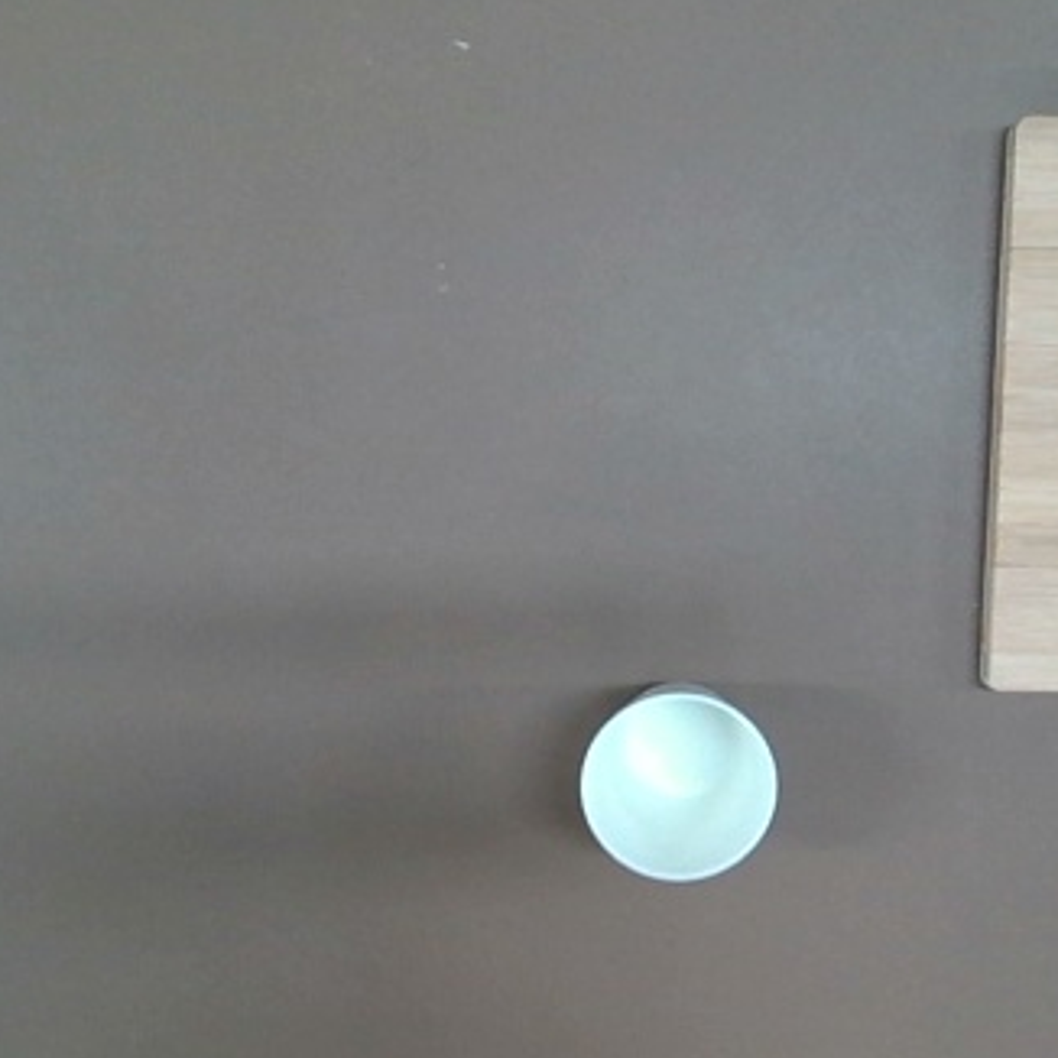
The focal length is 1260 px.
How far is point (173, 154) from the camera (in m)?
0.53
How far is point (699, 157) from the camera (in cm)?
52.5
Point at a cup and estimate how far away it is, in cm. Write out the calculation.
Position in the image: (679, 787)
Edges: (579, 785), (777, 785)
Apparent size = 777 − 579 = 198 px
True size ≈ 8.1 cm
Depth = focal length × true size ÷ apparent size = 1260 × 8.1 ÷ 198 = 51.5 cm
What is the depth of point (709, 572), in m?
0.56
